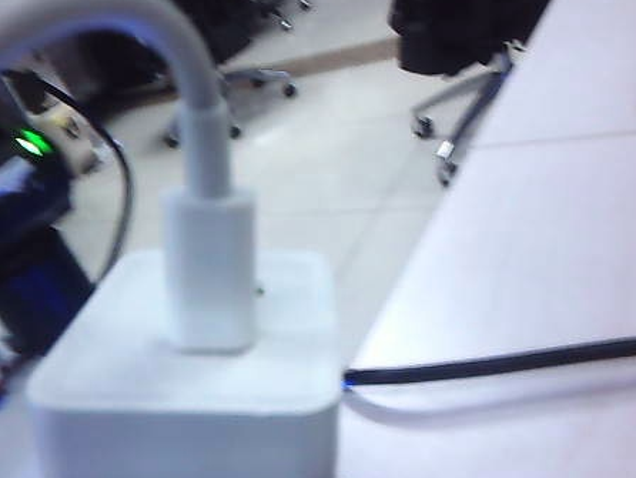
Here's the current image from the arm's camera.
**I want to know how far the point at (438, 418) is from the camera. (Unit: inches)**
Maybe 10.4 in.

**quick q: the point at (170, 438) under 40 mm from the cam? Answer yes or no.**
No

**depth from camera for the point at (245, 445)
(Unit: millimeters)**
Approximately 66 mm.

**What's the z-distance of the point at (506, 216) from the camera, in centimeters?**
Its depth is about 36.0 cm.

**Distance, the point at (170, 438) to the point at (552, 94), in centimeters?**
It comes to 44.7 cm.

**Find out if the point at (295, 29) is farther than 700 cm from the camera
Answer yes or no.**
No

